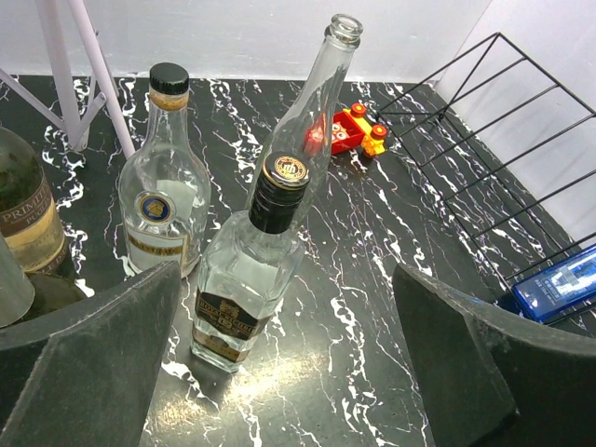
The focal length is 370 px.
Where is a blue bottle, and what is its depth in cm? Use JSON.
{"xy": [563, 286], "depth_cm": 51.6}
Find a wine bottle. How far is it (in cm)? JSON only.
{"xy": [301, 134], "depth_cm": 37.5}
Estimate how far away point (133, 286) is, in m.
0.109
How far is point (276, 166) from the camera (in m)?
0.209
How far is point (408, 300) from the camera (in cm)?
13.3
